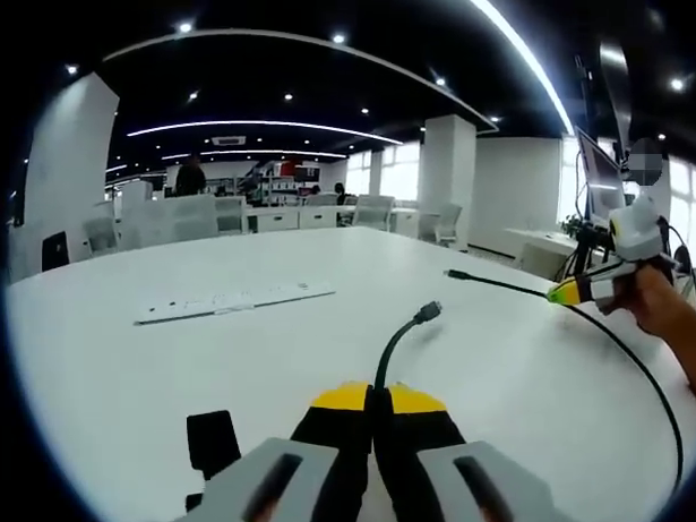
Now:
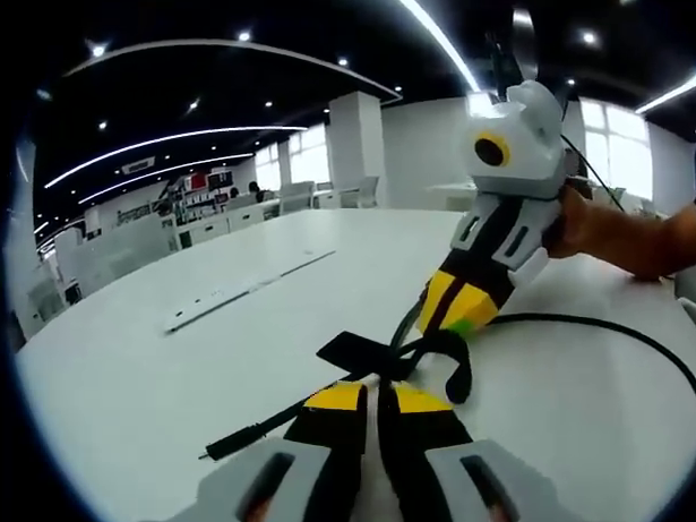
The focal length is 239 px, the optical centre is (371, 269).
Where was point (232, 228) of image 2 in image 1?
[301, 224]
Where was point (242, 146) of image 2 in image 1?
[336, 147]
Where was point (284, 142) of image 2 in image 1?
[379, 151]
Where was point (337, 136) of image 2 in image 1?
[430, 157]
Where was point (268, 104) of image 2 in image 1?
[364, 111]
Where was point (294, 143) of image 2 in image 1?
[388, 155]
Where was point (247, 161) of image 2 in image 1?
[339, 162]
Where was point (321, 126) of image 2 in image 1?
[417, 143]
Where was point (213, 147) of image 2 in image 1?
[306, 141]
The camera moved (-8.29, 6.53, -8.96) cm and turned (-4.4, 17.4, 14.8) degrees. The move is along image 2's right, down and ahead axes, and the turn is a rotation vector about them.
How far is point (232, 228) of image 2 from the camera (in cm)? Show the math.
Same point in image 1: (301, 224)
Lens distortion: too large to triangulate
Estimated depth ≈ 196.7 cm
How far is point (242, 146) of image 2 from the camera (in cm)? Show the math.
Same point in image 1: (336, 147)
Lens distortion: too large to triangulate
Estimated depth ≈ 548.8 cm
